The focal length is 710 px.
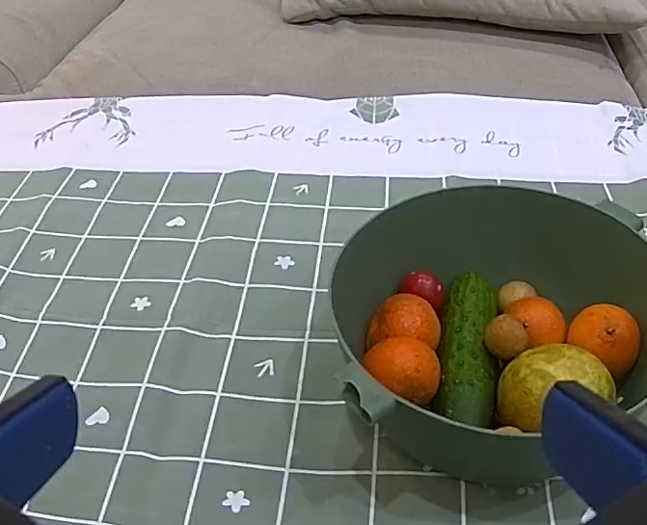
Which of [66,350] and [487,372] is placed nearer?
[487,372]

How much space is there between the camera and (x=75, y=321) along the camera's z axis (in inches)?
19.09

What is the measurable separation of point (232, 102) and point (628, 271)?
45.9 cm

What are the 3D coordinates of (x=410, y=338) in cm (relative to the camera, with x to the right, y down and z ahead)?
(4.7, 4.1, 38.7)

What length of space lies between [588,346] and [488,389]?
6.4 cm

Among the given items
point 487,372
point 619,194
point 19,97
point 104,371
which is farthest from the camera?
point 19,97

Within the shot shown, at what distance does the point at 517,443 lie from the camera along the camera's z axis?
30.7 cm

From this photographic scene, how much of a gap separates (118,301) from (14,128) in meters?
0.332

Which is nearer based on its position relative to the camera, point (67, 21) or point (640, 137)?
point (640, 137)

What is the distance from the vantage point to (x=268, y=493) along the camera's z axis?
37.8 centimetres

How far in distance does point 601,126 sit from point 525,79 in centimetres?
12.1

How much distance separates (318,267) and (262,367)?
102 mm

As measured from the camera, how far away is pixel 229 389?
435 mm

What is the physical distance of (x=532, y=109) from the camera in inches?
27.67

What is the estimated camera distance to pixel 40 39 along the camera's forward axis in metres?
0.901

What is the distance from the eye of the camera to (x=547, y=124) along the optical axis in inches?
26.71

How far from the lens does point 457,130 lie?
673 millimetres

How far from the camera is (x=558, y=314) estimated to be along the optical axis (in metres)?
0.414

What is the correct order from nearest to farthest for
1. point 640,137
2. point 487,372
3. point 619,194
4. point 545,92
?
point 487,372 → point 619,194 → point 640,137 → point 545,92

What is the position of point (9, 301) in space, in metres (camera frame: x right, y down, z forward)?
(-0.231, 0.032, 0.500)

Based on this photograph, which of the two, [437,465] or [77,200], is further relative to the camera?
[77,200]

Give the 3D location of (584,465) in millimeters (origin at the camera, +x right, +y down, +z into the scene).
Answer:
(44, 34, 113)

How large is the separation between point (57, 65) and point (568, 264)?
2.454 ft
